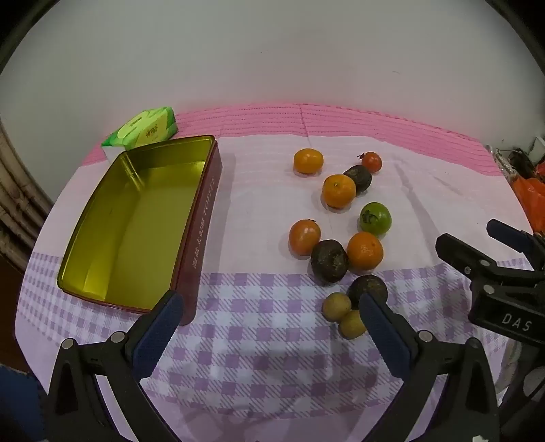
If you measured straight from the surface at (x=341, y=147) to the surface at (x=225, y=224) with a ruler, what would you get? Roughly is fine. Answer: 23 centimeters
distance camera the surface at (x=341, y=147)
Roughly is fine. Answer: 31 centimeters
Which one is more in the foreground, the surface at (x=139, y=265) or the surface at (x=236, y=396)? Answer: the surface at (x=236, y=396)
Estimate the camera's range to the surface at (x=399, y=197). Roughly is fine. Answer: 25 centimeters
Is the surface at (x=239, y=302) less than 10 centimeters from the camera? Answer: no
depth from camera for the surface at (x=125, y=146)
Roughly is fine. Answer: 26 centimeters
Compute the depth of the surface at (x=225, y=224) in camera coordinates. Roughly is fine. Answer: 23 centimeters
